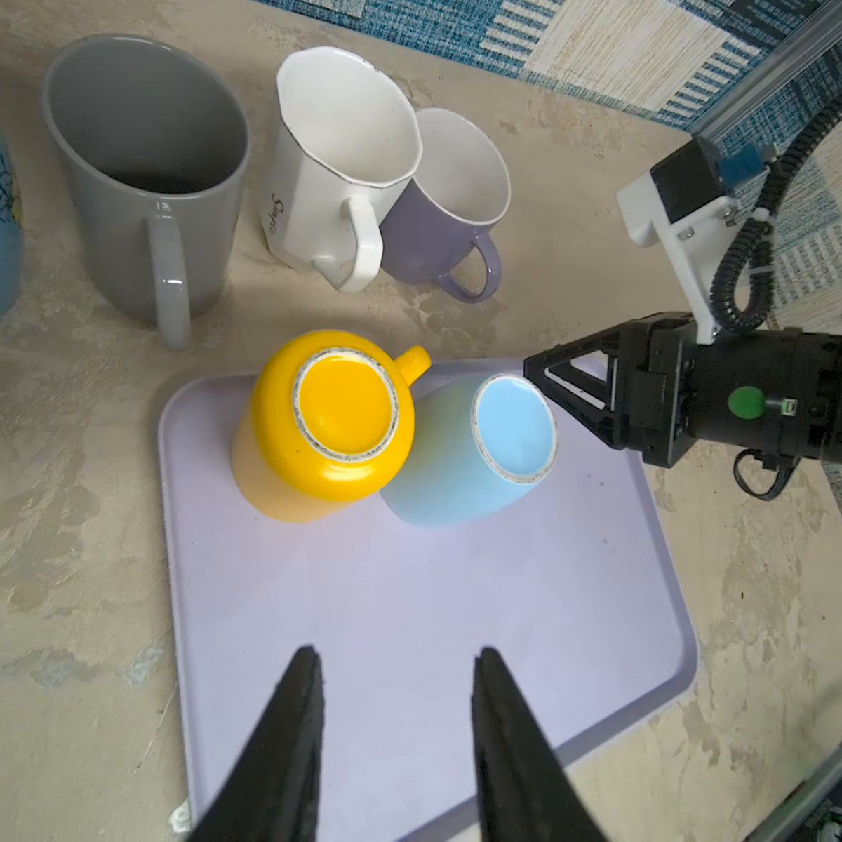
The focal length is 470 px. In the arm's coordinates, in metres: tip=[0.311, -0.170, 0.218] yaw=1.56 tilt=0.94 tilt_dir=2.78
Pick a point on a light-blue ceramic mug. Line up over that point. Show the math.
Light-blue ceramic mug: pixel (485, 440)
Spot straight below the gripper: (253, 642)
Gap right in the picture: about 0.089 m
Gap up in the picture: about 0.090 m
Picture right, in the arm's axes = (cos(yaw), sin(yaw)) = (cos(1.56), sin(1.56)) = (0.011, 1.000)
Picture up, in the arm's axes = (-sin(yaw), cos(yaw)) = (-1.000, 0.011)
Move = gap right * picture right + gap up * picture up = 0.089 * (0.011, 1.000) + 0.090 * (-1.000, 0.011) = (-0.089, 0.090) m
Target = tip + move = (0.311, -0.170) + (-0.089, 0.090) = (0.222, -0.080) m
Length of the move = sqrt((-0.089)^2 + 0.090^2) = 0.127 m
Already lined up (within 0.02 m)? 0.127 >= 0.02, so no
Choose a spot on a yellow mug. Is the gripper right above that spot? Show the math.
Yellow mug: pixel (321, 448)
Spot straight below the gripper: (253, 642)
Gap right in the picture: about 0.004 m
Gap up in the picture: about 0.075 m
Picture right, in the arm's axes = (cos(yaw), sin(yaw)) = (cos(1.56), sin(1.56)) = (0.011, 1.000)
Picture up, in the arm's axes = (-sin(yaw), cos(yaw)) = (-1.000, 0.011)
Move = gap right * picture right + gap up * picture up = 0.004 * (0.011, 1.000) + 0.075 * (-1.000, 0.011) = (-0.075, 0.005) m
Target = tip + move = (0.311, -0.170) + (-0.075, 0.005) = (0.236, -0.165) m
Length of the move = sqrt((-0.075)^2 + 0.005^2) = 0.075 m
Lined up (within 0.02 m)? 0.075 >= 0.02, so no
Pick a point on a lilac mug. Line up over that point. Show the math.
Lilac mug: pixel (443, 217)
Spot straight below the gripper: (253, 642)
Gap right in the picture: about 0.076 m
Gap up in the picture: about 0.236 m
Picture right, in the arm's axes = (cos(yaw), sin(yaw)) = (cos(1.56), sin(1.56)) = (0.011, 1.000)
Picture up, in the arm's axes = (-sin(yaw), cos(yaw)) = (-1.000, 0.011)
Move = gap right * picture right + gap up * picture up = 0.076 * (0.011, 1.000) + 0.236 * (-1.000, 0.011) = (-0.235, 0.079) m
Target = tip + move = (0.311, -0.170) + (-0.235, 0.079) = (0.076, -0.091) m
Length of the move = sqrt((-0.235)^2 + 0.079^2) = 0.248 m
Already lined up (within 0.02 m)? 0.248 >= 0.02, so no
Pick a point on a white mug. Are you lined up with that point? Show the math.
White mug: pixel (349, 138)
Spot straight below the gripper: (253, 642)
Gap right in the picture: about 0.013 m
Gap up in the picture: about 0.273 m
Picture right, in the arm's axes = (cos(yaw), sin(yaw)) = (cos(1.56), sin(1.56)) = (0.011, 1.000)
Picture up, in the arm's axes = (-sin(yaw), cos(yaw)) = (-1.000, 0.011)
Move = gap right * picture right + gap up * picture up = 0.013 * (0.011, 1.000) + 0.273 * (-1.000, 0.011) = (-0.273, 0.016) m
Target = tip + move = (0.311, -0.170) + (-0.273, 0.016) = (0.038, -0.154) m
Length of the move = sqrt((-0.273)^2 + 0.016^2) = 0.273 m
Lined up (within 0.02 m)? 0.273 >= 0.02, so no
